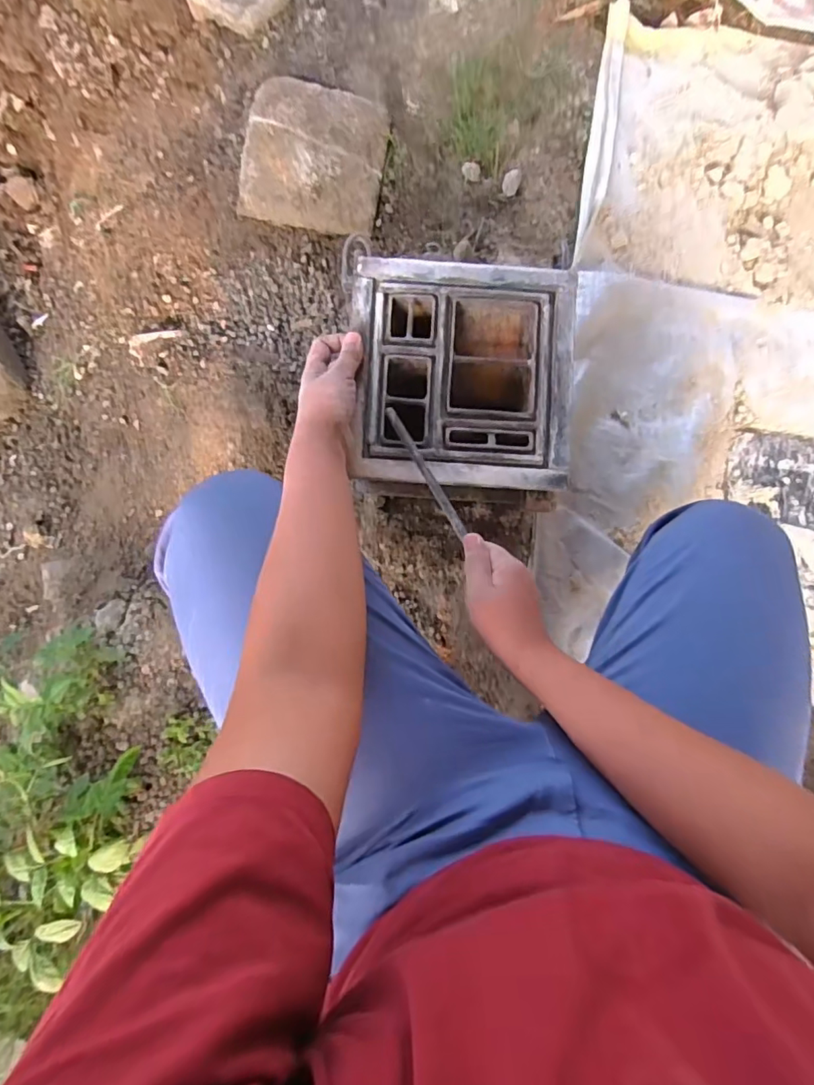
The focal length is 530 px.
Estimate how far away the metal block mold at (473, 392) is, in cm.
61.6
